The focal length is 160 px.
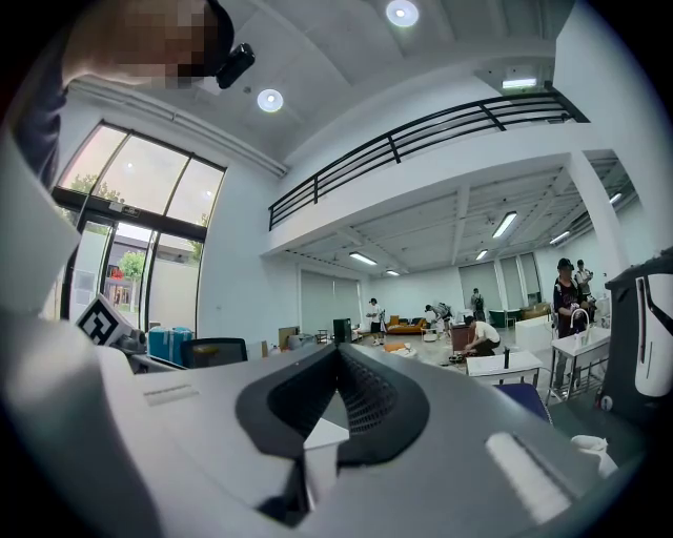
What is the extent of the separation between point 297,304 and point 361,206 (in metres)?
3.018

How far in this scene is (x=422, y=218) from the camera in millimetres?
2523

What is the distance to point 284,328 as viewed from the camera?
11.361ft

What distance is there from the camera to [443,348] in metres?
3.535

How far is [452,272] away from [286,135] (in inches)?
274.03

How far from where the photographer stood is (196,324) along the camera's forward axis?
2200mm

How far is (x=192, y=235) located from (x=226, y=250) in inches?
29.43

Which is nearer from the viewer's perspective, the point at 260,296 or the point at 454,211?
the point at 454,211

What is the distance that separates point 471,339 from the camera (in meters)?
2.743

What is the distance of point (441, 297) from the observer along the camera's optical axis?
5.182m

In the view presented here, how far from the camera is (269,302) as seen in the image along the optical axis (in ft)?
11.001

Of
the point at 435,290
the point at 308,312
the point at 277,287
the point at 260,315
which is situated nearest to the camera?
the point at 260,315

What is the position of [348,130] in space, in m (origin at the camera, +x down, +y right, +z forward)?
(-2.741, 0.204, 2.608)

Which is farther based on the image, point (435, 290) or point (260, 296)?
point (435, 290)

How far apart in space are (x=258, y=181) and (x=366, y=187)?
3228 mm

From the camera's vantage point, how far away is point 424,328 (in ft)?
16.219

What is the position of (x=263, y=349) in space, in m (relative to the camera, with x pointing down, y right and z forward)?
(1.718, -1.556, 2.889)
